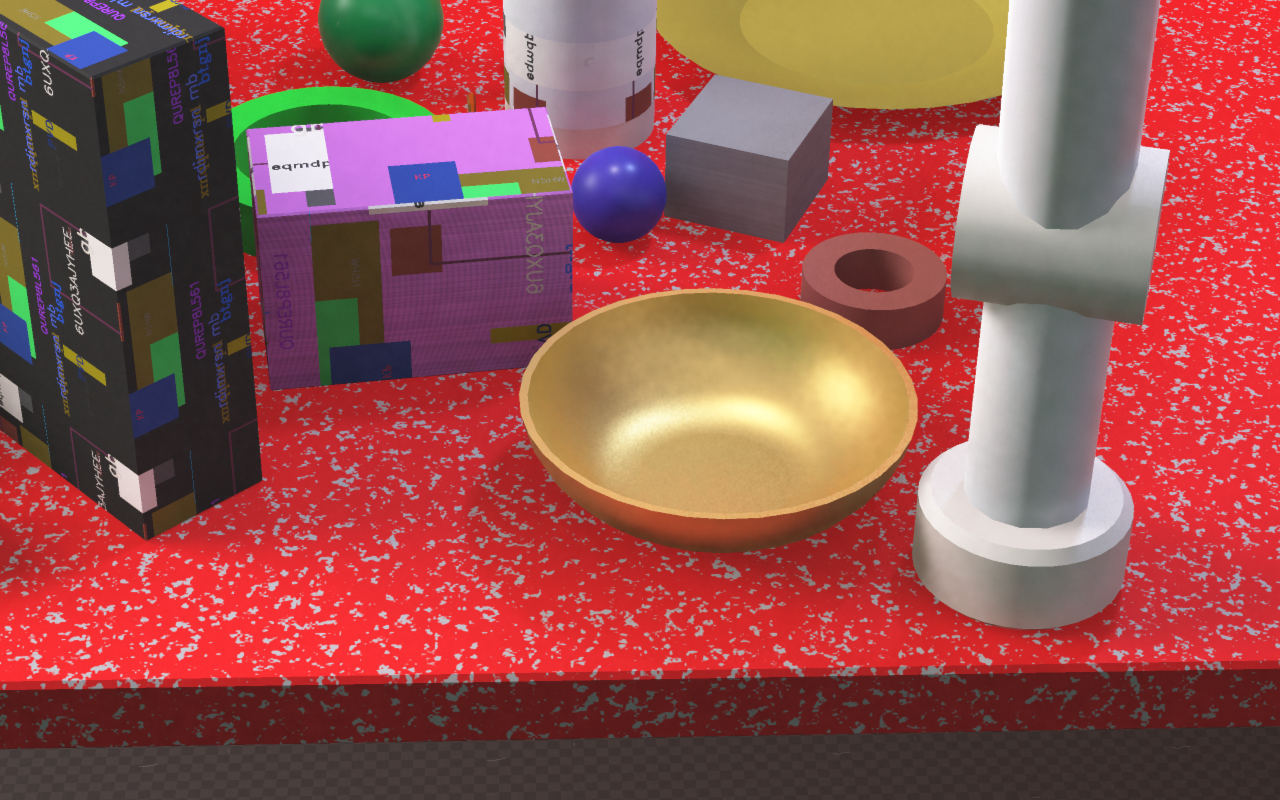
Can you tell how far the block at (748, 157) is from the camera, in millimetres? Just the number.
1082
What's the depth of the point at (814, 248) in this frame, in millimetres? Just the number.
1060
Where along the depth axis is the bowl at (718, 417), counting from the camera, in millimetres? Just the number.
989
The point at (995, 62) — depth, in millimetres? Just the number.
1214
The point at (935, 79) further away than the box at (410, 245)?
yes
